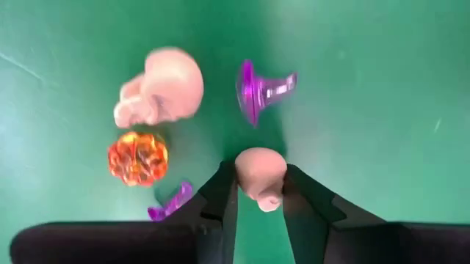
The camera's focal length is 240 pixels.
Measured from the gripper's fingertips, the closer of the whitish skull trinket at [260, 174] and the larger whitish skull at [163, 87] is the whitish skull trinket.
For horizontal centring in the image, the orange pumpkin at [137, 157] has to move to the right.
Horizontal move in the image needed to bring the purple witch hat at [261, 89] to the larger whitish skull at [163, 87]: left.
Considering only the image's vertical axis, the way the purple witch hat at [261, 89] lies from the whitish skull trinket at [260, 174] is up.
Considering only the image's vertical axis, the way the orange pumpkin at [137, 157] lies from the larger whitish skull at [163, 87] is down.
